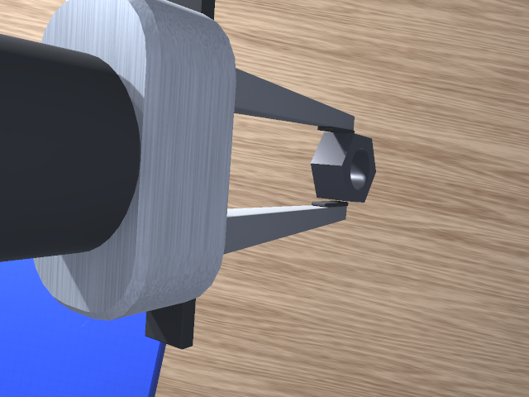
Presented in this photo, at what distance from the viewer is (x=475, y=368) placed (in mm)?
1153

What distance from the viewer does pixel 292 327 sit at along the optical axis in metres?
1.162

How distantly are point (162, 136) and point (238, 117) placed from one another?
1073 mm

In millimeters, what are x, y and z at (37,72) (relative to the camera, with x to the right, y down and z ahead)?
(-47, -26, 116)

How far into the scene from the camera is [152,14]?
0.136 metres

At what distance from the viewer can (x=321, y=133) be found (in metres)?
1.195

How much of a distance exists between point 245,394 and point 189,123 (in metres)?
1.094

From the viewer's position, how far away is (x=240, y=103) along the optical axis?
187 millimetres

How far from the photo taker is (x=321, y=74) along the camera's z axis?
3.955 feet

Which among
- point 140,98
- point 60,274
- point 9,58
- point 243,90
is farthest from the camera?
point 243,90

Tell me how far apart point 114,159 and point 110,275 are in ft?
0.113

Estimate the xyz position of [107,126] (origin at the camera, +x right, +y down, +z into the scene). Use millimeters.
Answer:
(-35, -16, 125)

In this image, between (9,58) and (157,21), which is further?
(157,21)

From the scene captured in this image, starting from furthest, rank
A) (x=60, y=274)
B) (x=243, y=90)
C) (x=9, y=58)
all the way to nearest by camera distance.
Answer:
(x=243, y=90) → (x=60, y=274) → (x=9, y=58)

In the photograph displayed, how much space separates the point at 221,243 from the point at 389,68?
3.685 ft

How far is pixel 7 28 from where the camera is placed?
3.997 ft

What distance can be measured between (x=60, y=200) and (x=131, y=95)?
34mm

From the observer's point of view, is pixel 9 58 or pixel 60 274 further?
pixel 60 274

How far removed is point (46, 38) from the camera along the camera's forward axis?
0.521 feet

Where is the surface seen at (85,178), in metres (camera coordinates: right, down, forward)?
(-0.039, -0.004, 0.121)

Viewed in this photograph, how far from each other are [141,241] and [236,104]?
0.067 metres

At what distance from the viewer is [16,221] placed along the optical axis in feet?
0.370
